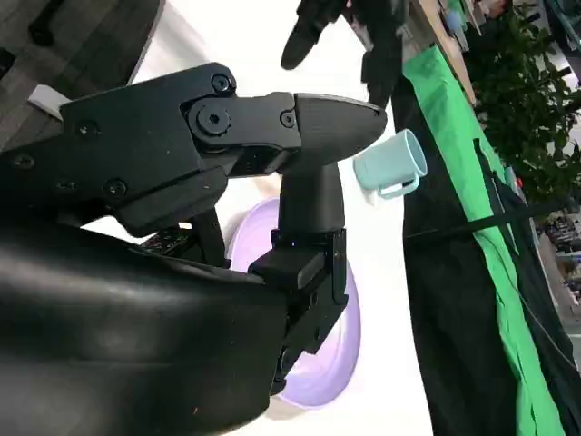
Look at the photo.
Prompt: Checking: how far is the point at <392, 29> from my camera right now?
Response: 22.4 cm

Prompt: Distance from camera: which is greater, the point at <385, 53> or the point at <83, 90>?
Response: the point at <83, 90>

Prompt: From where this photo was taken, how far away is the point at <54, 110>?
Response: 76.5 cm

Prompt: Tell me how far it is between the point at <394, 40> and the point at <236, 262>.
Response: 18.8 cm

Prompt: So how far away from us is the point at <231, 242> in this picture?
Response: 26.9 cm

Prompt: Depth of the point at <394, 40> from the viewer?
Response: 22.6 cm

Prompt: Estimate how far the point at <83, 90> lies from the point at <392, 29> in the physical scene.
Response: 87.3 cm

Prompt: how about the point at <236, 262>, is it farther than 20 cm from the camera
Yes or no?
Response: yes

